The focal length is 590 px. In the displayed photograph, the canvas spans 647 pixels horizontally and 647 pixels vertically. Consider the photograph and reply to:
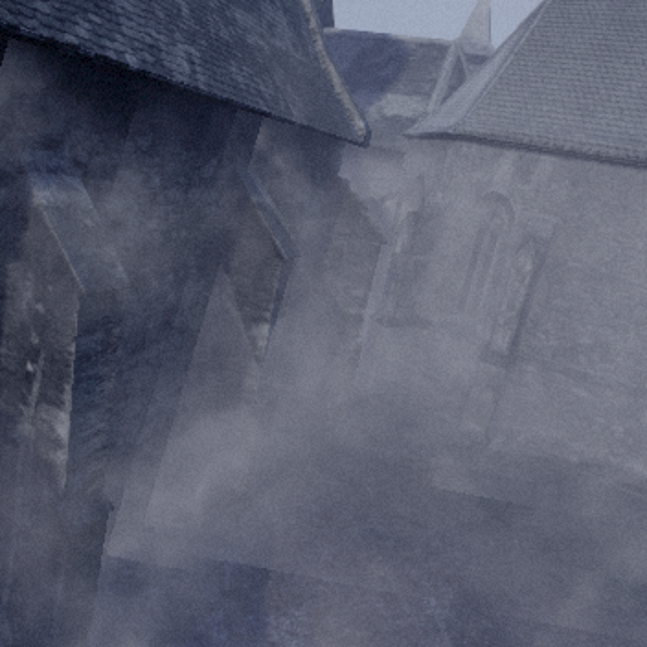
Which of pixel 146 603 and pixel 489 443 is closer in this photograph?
pixel 146 603

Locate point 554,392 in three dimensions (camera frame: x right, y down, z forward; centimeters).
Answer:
(587, 174, 1571)

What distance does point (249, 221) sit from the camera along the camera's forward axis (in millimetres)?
9336

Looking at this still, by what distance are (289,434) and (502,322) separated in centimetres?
600

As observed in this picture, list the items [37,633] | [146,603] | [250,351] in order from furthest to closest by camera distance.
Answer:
[250,351] → [146,603] → [37,633]

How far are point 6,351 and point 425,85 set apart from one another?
20.5 m

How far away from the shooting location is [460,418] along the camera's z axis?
16.5 meters

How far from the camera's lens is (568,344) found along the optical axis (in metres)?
15.5

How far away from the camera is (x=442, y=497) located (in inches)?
507

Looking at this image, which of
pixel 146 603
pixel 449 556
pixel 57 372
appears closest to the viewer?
pixel 57 372

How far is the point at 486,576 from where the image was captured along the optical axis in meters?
10.6

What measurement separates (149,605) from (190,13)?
816 cm

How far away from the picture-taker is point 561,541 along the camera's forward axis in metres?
12.3

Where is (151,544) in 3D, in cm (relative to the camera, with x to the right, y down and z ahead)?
(-278, 352, 938)

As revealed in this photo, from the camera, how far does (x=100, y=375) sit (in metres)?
5.93

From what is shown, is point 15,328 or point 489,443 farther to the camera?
point 489,443

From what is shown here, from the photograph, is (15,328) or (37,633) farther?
(37,633)

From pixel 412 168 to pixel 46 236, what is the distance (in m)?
14.3

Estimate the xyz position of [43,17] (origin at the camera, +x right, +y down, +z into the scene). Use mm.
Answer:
(-2446, -2663, 4843)

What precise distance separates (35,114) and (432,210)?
12.4m

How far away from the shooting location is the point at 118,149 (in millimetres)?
6624

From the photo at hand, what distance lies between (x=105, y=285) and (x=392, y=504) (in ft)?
27.7

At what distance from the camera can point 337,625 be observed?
8.70m
